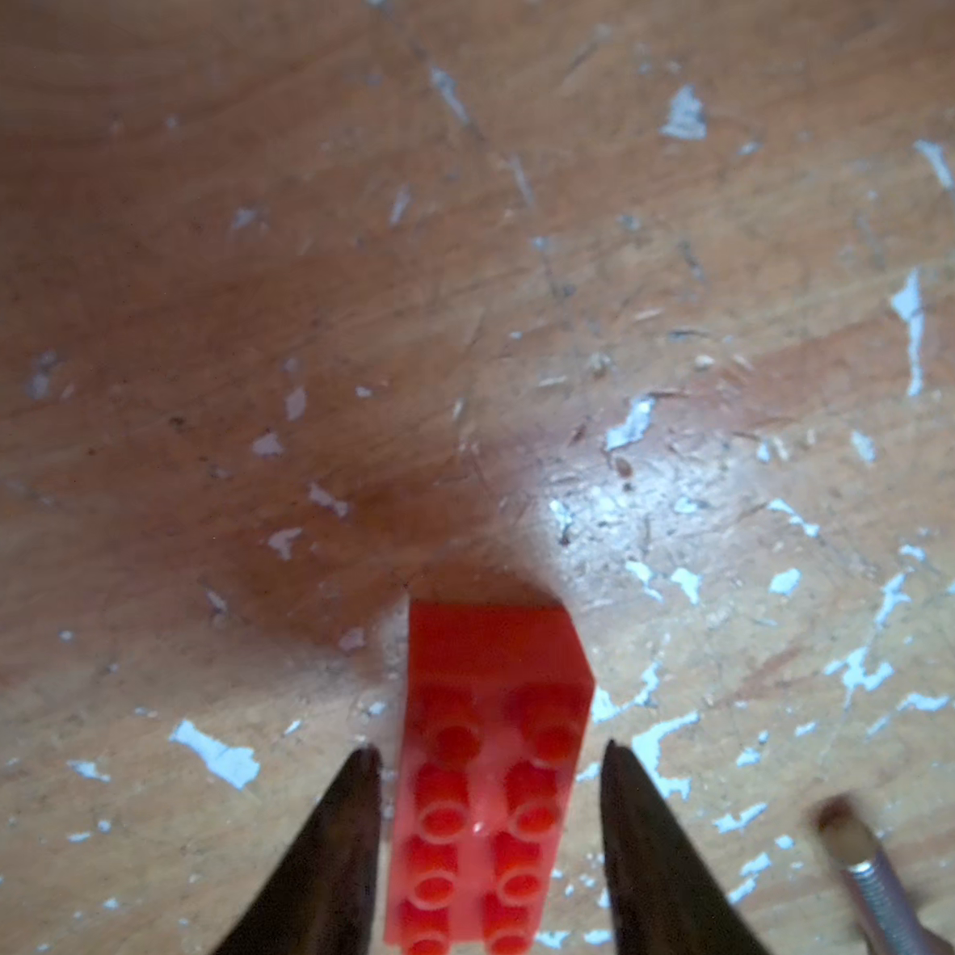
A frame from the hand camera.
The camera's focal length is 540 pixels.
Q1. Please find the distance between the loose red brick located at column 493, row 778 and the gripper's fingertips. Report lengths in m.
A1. 0.006m.

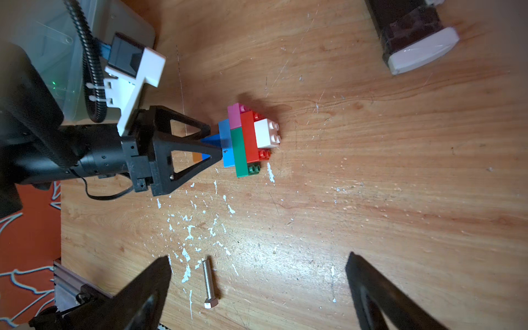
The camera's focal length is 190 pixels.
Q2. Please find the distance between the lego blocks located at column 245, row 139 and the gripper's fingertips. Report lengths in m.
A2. 0.169m.

